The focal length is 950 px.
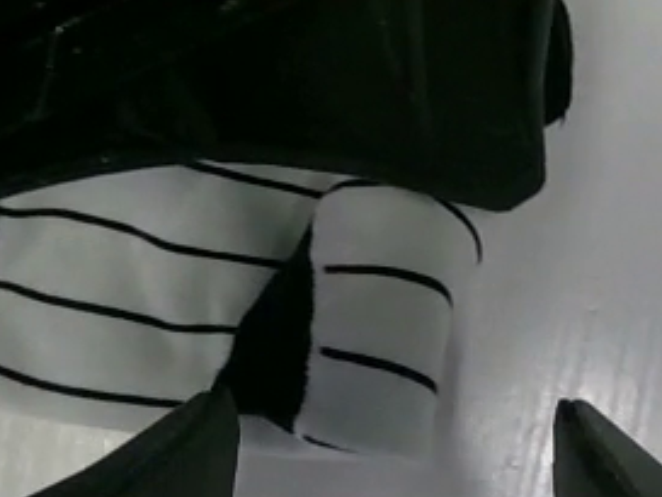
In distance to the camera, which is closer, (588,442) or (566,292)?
(588,442)

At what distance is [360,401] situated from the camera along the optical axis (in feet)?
0.555

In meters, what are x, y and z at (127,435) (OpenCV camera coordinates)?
(-0.044, 0.041, 0.209)

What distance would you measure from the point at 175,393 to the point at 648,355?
10.3 centimetres

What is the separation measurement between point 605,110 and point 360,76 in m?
0.081

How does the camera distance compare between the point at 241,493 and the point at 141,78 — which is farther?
the point at 241,493

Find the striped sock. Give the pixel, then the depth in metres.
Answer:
[120,299], 0.194 metres

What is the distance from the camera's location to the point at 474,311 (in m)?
0.207

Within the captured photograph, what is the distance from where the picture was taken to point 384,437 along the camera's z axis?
17.1 centimetres

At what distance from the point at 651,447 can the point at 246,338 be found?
0.308 feet

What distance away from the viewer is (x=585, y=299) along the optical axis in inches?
8.14

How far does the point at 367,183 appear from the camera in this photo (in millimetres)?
180

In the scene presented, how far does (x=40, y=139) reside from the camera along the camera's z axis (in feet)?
0.427

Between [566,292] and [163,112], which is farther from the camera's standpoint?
[566,292]

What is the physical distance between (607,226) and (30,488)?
0.138 meters

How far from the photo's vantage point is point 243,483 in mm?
208

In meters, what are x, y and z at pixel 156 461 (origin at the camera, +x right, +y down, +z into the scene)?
(-0.020, 0.025, 0.111)

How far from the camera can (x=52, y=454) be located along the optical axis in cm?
20.9
